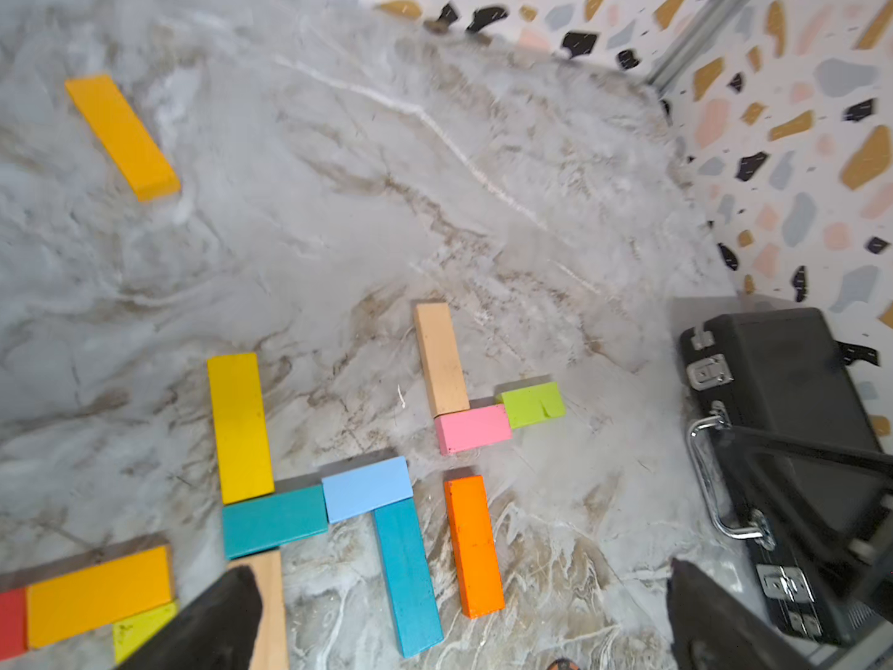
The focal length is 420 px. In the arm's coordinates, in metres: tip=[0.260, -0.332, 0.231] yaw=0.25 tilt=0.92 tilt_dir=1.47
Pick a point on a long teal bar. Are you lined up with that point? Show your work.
Long teal bar: pixel (408, 576)
Spot straight below the gripper: (329, 545)
Offset right in the image ~ 0.052 m
Offset up in the image ~ -0.018 m
Image right, in the arm's axes = (cos(yaw), sin(yaw)) = (cos(0.25), sin(0.25)) = (0.969, 0.247)
Image up, in the arm's axes = (-sin(yaw), cos(yaw)) = (-0.247, 0.969)
Move = offset right * image right + offset up * image up = 0.052 * (0.969, 0.247) + (-0.018) * (-0.247, 0.969) = (0.055, -0.005) m
Target = tip + move = (0.260, -0.332) + (0.055, -0.005) = (0.315, -0.337) m
Length of the move = sqrt(0.055**2 + (-0.005)**2) = 0.055 m
Lined up (within 0.02 m)? 0.055 >= 0.02, so no
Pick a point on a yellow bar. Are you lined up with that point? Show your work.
Yellow bar: pixel (237, 428)
Spot straight below the gripper: (329, 545)
Offset right in the image ~ -0.068 m
Offset up in the image ~ 0.067 m
Image right, in the arm's axes = (cos(yaw), sin(yaw)) = (cos(0.25), sin(0.25)) = (0.969, 0.247)
Image up, in the arm's axes = (-sin(yaw), cos(yaw)) = (-0.247, 0.969)
Move = offset right * image right + offset up * image up = -0.068 * (0.969, 0.247) + 0.067 * (-0.247, 0.969) = (-0.082, 0.048) m
Target = tip + move = (0.260, -0.332) + (-0.082, 0.048) = (0.178, -0.284) m
Length of the move = sqrt((-0.082)**2 + 0.048**2) = 0.095 m
Lined up (within 0.02 m)? 0.095 >= 0.02, so no
